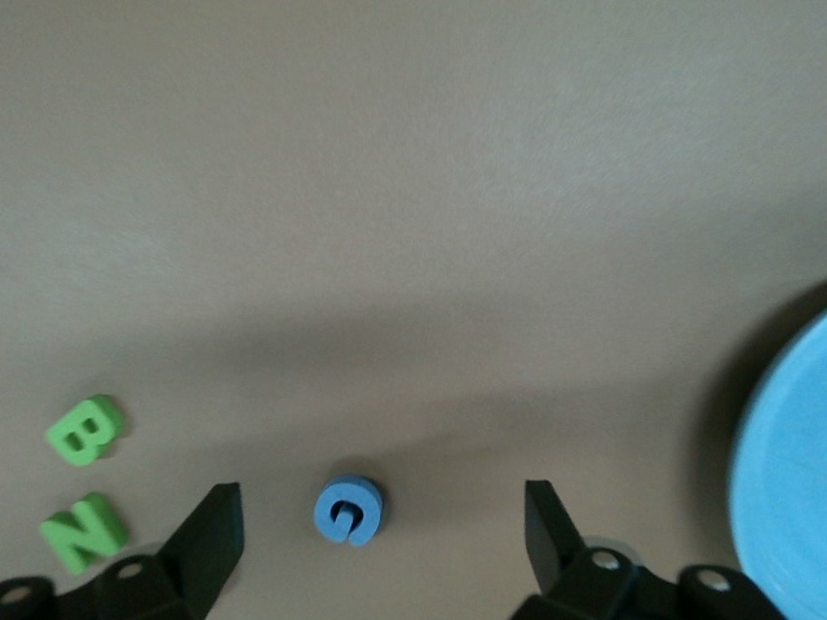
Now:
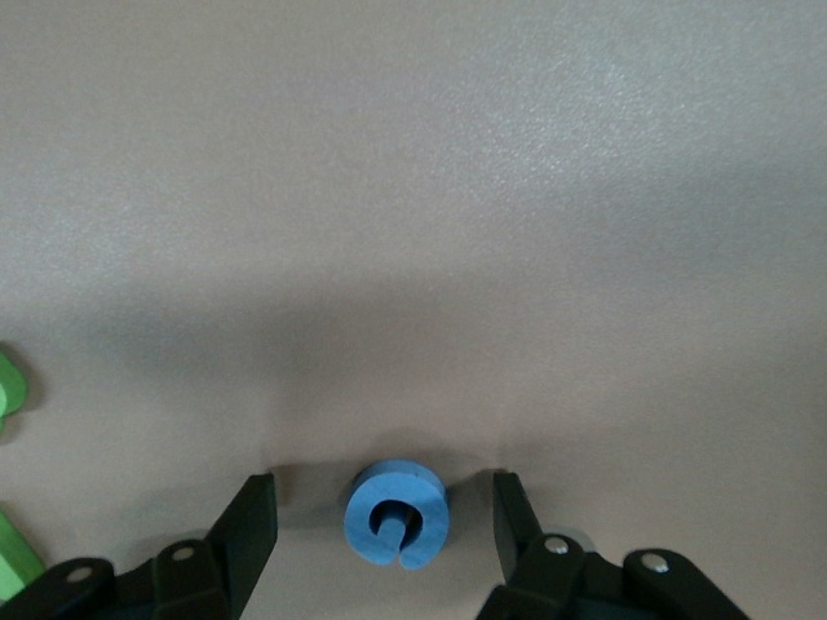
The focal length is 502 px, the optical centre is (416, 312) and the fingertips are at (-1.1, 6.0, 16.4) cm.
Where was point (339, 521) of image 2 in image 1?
[311, 513]
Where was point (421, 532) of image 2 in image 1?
[362, 522]
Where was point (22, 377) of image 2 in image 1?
[121, 416]
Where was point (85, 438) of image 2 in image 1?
[156, 455]
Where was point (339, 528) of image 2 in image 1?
[311, 518]
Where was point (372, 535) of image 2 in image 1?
[332, 522]
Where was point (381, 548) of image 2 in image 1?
[337, 531]
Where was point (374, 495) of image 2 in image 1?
[333, 497]
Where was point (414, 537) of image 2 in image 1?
[357, 525]
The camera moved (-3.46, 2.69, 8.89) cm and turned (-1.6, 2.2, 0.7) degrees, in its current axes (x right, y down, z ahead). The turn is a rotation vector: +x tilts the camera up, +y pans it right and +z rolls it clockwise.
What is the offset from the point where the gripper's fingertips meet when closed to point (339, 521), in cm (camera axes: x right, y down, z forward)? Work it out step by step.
In image 1: (311, 513)
Lens distortion: small
Without the rotation = (311, 513) rotated by (1.6, -2.2, -0.7) degrees = (294, 500)
Disparity in x = 294 - 339 = -45 px
Pixels from centre = 294 - 416 = -122 px
Depth = (focal length · move right - pixels from centre · move ahead) / disparity = (502 · (-3.46) - (-122) · 8.89) / (-45) = (-1736.92 - (-1084.58)) / (-45) = -652.34 / (-45) = 14.5 cm
Right of the camera = (x - centre x) · depth / focal length = (339 - 416) · 14.5 / 502 = -2.2 cm
Down from the camera = (y - centre y) · depth / focal length = (521 - 312) · 14.5 / 502 = 6.0 cm
From the fingertips = (right, down, depth) - fingertips = (-2.2, 6.0, 14.5) - (-1.1, 6.0, 16.4) = (-1.1, 0.0, -1.9) cm
Would closing now pinch that exact spot? yes
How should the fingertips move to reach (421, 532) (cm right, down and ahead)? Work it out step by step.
In image 1: (362, 522)
Lens distortion: small
Without the rotation = (362, 522) rotated by (1.6, -2.2, -0.7) degrees = (346, 507)
Disparity in x = 346 - 421 = -75 px
Pixels from centre = 346 - 416 = -70 px
Depth = (focal length · move right - pixels from centre · move ahead) / disparity = (502 · (-3.46) - (-70) · 8.89) / (-75) = (-1736.92 - (-622.3)) / (-75) = -1114.62 / (-75) = 14.9 cm
Right of the camera = (x - centre x) · depth / focal length = (421 - 416) · 14.9 / 502 = 0.1 cm
Down from the camera = (y - centre y) · depth / focal length = (532 - 312) · 14.9 / 502 = 6.5 cm
From the fingertips = (right, down, depth) - fingertips = (0.1, 6.5, 14.9) - (-1.1, 6.0, 16.4) = (1.2, 0.5, -1.5) cm
Would closing now pinch that exact spot? yes
